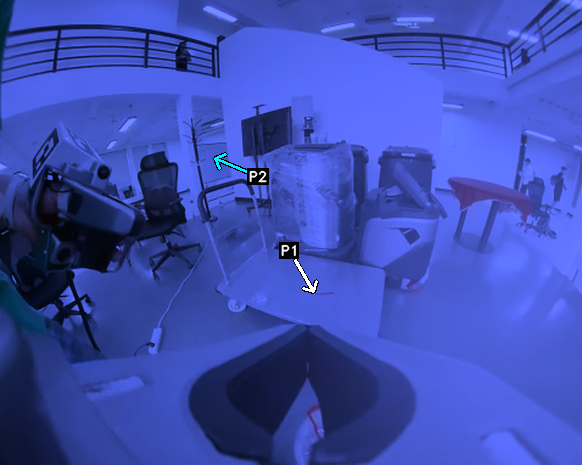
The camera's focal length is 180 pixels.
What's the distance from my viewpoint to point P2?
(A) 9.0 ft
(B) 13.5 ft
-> (B) 13.5 ft
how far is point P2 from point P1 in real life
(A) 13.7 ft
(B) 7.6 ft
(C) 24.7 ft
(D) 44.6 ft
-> (A) 13.7 ft
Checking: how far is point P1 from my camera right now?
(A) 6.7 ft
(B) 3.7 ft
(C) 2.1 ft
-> (B) 3.7 ft
